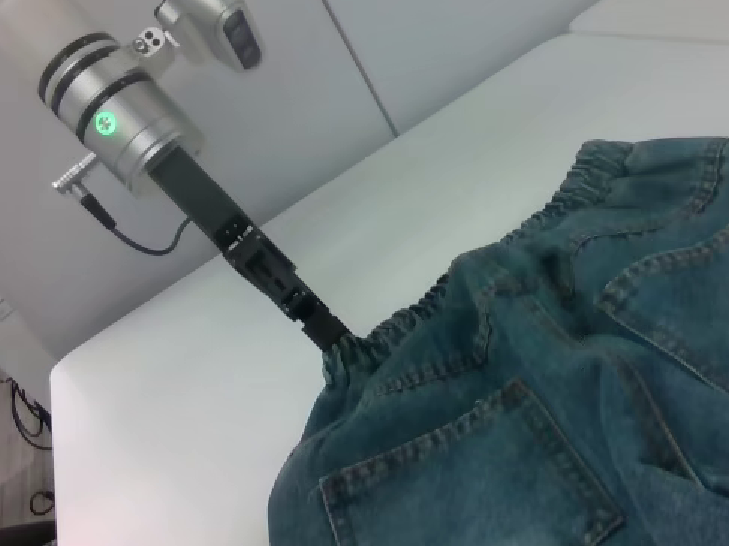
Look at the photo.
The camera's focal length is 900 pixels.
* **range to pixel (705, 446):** 34.5 centimetres.
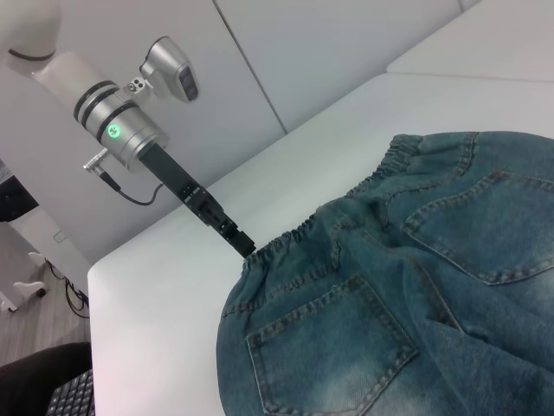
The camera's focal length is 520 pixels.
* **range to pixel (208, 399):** 42.4 centimetres.
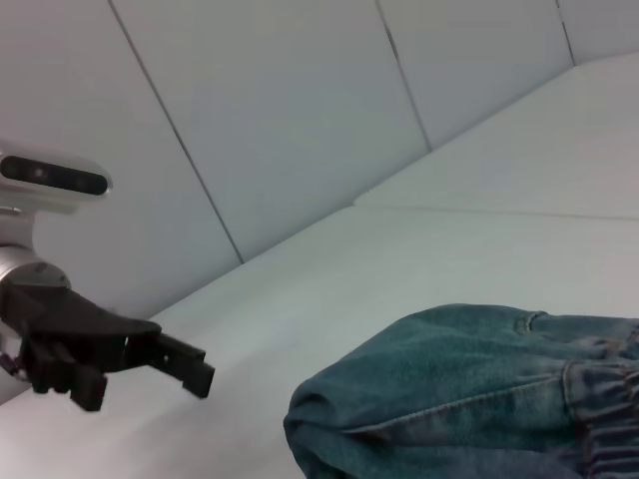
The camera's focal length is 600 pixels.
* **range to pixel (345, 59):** 91.1 centimetres.
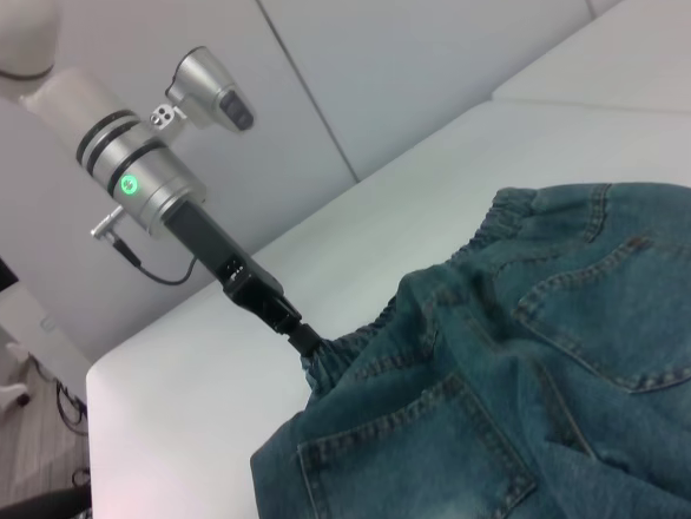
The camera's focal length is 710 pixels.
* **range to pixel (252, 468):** 47.7 centimetres.
